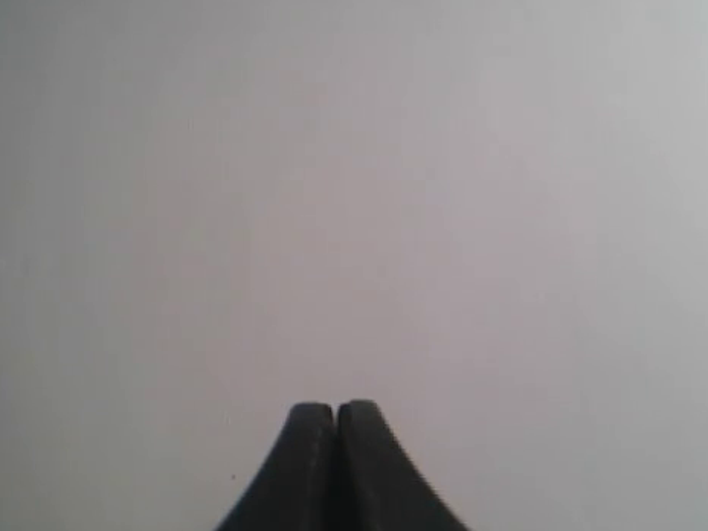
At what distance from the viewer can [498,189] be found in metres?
0.499

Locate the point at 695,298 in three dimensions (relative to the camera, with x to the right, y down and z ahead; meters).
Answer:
(0.219, 0.021, 0.498)

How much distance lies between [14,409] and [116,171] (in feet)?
0.572

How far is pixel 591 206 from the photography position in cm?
49.8

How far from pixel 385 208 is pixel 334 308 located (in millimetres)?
75

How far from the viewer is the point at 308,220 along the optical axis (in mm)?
500

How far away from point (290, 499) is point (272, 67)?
1.460ft

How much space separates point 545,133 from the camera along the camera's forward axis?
498 mm

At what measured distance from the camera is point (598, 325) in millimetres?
499

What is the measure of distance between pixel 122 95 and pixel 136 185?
6.1cm

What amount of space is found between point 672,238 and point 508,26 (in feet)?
0.571

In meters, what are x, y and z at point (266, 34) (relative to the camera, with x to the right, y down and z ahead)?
(-0.059, -0.155, 0.499)

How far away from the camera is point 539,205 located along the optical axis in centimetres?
49.9

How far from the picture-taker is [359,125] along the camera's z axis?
0.499 meters

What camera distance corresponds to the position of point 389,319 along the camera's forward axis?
501mm

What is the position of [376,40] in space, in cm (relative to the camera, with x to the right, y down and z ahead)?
(1.5, -15.0, 49.8)

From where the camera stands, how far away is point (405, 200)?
50.0cm

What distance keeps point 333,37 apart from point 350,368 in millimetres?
221
